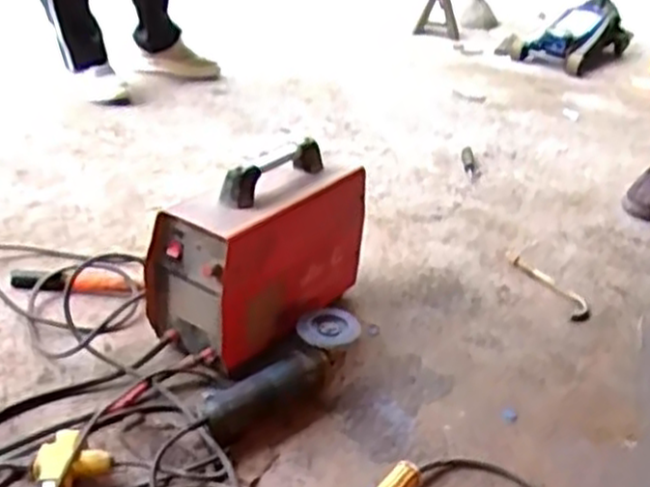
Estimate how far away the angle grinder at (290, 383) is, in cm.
111.8
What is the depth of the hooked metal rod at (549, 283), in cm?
151.8
